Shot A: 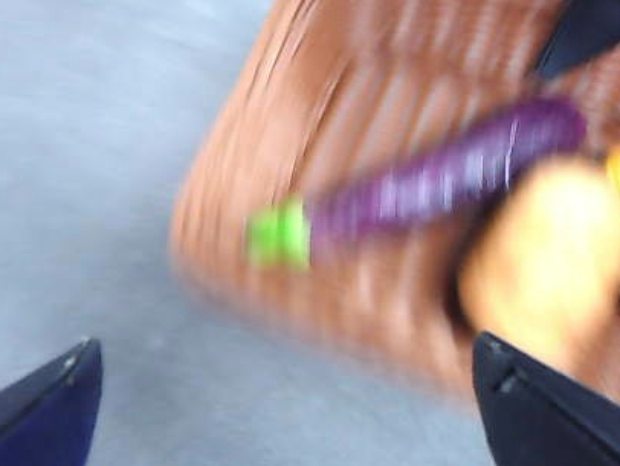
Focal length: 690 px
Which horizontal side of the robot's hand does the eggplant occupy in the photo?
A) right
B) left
A
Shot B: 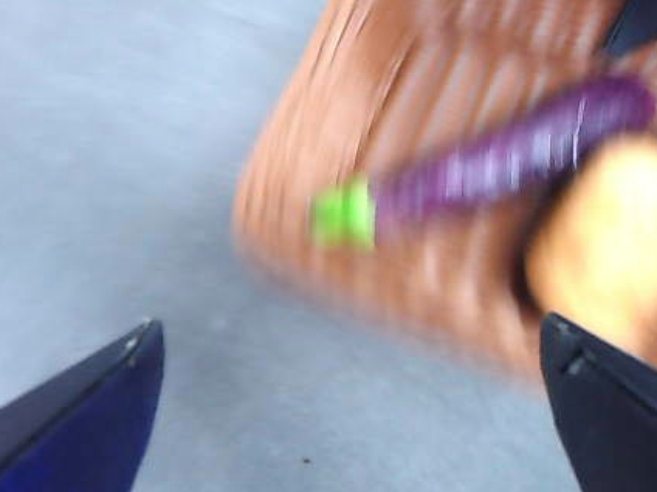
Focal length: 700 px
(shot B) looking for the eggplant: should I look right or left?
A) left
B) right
B
